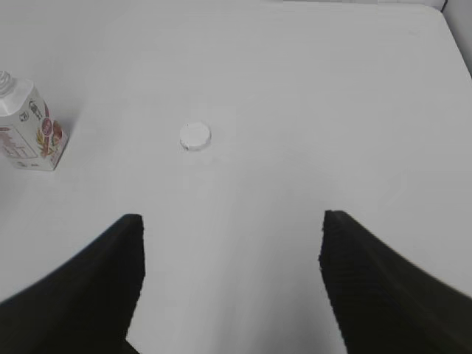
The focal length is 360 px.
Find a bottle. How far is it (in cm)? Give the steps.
Position in the image: (33, 139)
Opposite edges: (33, 83), (33, 169)
Size in pixels = 169 - 83 = 86 px
True size ≈ 9.8 cm
Depth = focal length × true size / size in pixels = 360 × 9.8 / 86 = 41.0 cm
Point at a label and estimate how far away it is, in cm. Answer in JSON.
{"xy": [15, 147], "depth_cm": 38.0}
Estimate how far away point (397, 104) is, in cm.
47.3
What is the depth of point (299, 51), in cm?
53.7
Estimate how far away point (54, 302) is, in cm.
7.1
